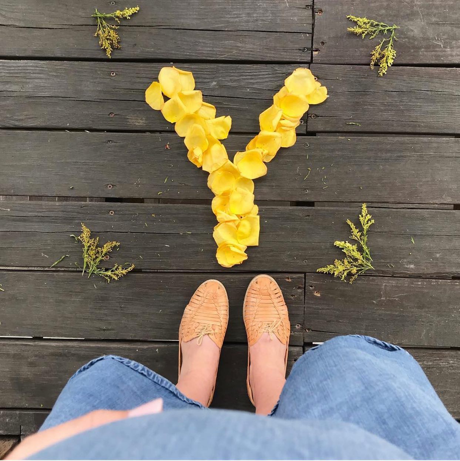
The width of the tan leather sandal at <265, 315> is 0.091 m.
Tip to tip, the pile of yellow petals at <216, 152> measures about 0.371 m.
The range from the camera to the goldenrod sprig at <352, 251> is 0.811 m.
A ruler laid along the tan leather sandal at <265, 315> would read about 0.259 m.
